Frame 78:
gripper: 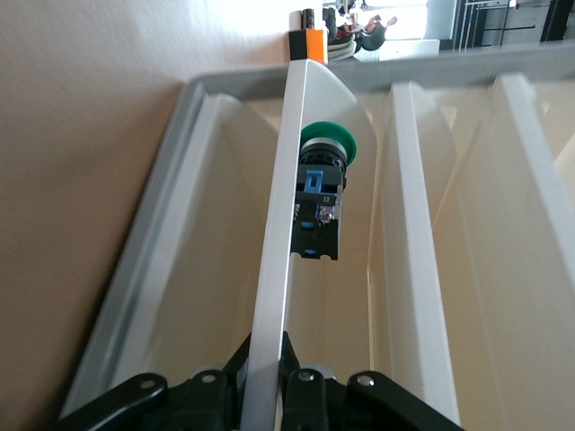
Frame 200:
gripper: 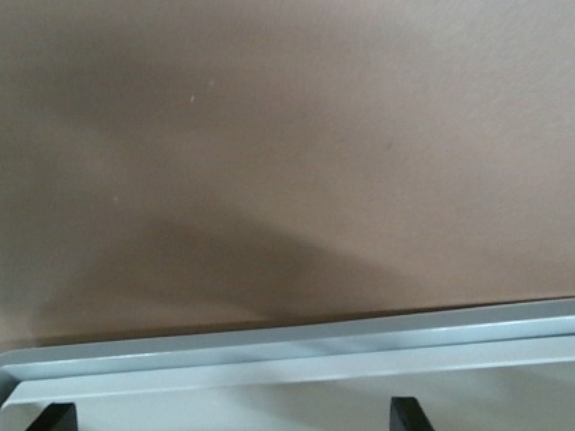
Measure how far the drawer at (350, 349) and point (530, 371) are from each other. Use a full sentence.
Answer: Measured point to point, the drawer at (350, 349) and point (530, 371) are 6.2 centimeters apart.
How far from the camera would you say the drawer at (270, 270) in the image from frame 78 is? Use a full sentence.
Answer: The estimated depth of the drawer at (270, 270) in the image from frame 78 from the camera is 14.5 centimeters.
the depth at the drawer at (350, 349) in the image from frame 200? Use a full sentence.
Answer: The depth at the drawer at (350, 349) in the image from frame 200 is 19.7 centimeters.
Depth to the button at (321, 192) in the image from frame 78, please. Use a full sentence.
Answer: The button at (321, 192) in the image from frame 78 is at a depth of 17.5 centimeters.
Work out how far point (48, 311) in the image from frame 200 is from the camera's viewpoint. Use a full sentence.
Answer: Point (48, 311) in the image from frame 200 is at a depth of 22.2 centimeters.
